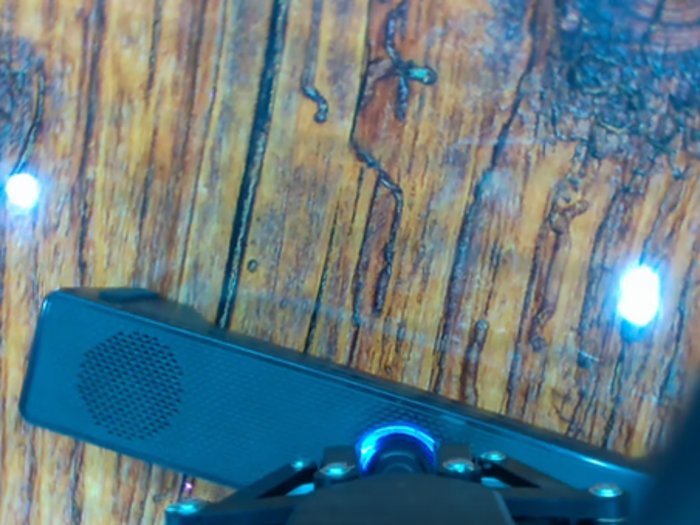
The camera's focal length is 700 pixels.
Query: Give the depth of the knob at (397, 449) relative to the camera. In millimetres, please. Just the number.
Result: 269
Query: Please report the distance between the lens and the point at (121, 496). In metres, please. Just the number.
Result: 0.367
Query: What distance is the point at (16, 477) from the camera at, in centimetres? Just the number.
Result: 37.7
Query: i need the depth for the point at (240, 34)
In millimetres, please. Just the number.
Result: 323
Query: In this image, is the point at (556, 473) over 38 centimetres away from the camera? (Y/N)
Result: N
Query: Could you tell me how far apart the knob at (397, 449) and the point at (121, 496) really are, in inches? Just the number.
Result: 6.8
